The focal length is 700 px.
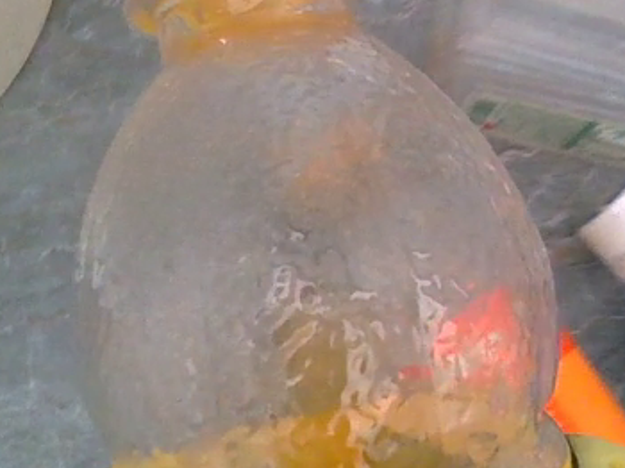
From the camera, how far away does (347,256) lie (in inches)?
2.67

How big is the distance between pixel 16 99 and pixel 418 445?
22.8cm

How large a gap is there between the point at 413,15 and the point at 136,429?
23.1 cm

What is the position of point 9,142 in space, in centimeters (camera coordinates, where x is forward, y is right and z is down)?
(24.7, -10.3, -3.2)

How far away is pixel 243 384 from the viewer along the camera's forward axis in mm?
64

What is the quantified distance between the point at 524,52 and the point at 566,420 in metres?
0.109

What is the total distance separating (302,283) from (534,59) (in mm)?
171

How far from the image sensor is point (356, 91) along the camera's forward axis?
0.255 ft

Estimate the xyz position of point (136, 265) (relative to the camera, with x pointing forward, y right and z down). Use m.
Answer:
(0.073, -0.018, 0.003)

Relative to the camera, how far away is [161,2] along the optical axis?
0.082 meters

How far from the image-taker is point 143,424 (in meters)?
0.069

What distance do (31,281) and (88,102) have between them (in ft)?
0.214

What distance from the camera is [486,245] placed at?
2.85 inches

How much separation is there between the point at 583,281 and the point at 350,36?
0.629 feet

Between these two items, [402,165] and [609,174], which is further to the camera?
[609,174]

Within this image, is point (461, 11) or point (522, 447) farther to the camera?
point (461, 11)

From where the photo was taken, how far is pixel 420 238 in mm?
71

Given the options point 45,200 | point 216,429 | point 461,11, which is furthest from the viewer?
point 45,200

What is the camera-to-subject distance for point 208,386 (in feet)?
0.214

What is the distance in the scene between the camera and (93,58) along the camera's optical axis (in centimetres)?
25.6

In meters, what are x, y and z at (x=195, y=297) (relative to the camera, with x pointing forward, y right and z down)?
(0.068, -0.011, 0.006)

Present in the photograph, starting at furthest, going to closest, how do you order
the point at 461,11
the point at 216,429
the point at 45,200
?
the point at 45,200
the point at 461,11
the point at 216,429
